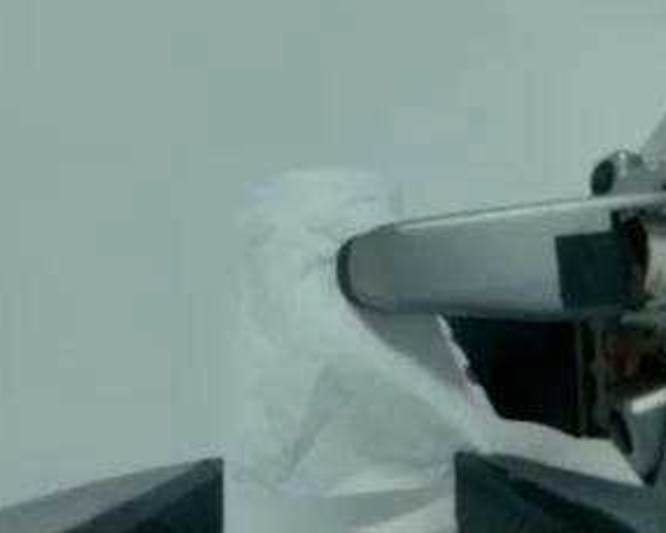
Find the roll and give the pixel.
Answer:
(331, 464)

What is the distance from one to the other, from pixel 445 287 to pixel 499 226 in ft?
0.07

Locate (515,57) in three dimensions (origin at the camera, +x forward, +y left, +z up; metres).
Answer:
(0.368, -0.220, 0.256)

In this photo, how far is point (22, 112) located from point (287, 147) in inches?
12.70

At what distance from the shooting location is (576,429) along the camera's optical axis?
0.449ft

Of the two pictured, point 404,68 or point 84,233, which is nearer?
point 84,233

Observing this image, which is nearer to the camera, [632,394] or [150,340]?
[632,394]

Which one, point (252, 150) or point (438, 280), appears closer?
point (438, 280)

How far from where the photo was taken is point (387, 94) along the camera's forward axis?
1.144ft

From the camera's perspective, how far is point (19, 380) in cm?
29.9

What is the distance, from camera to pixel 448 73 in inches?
14.06

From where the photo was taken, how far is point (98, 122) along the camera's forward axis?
1.048ft

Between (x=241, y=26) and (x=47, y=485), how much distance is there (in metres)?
0.57

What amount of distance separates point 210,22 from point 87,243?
0.892 feet

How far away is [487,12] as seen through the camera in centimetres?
36.7

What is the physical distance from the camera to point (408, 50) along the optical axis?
0.35 metres

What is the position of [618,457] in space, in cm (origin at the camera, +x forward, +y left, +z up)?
(35.9, -38.7, -25.1)

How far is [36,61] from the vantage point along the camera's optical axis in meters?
0.32
